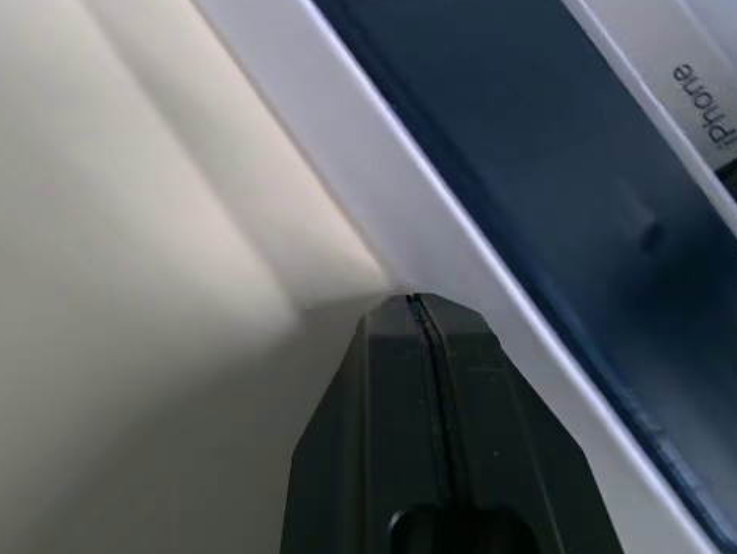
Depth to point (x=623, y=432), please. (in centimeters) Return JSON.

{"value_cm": 8.8}

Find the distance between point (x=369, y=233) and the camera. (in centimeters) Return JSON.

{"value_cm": 10.2}

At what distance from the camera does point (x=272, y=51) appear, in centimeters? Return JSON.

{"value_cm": 10.0}

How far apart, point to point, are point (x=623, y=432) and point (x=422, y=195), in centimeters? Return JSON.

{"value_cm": 4.5}

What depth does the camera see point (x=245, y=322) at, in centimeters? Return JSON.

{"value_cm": 9.1}

